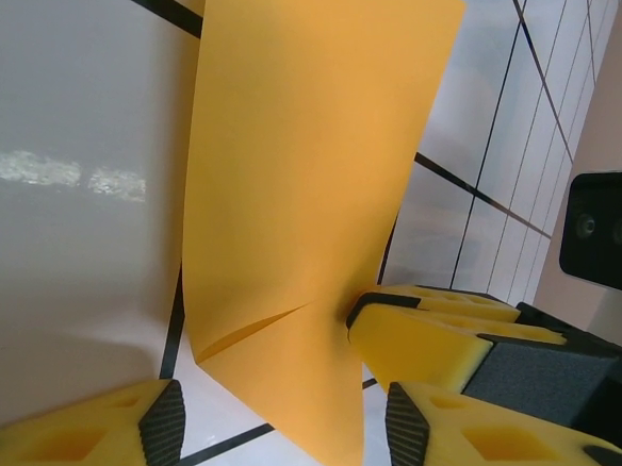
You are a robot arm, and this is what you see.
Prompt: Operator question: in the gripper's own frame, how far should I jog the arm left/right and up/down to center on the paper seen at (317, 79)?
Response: 0.008 meters right, then 0.063 meters up

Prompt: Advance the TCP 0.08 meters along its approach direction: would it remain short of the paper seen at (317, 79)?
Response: no

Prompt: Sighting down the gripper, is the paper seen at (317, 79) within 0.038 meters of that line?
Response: no

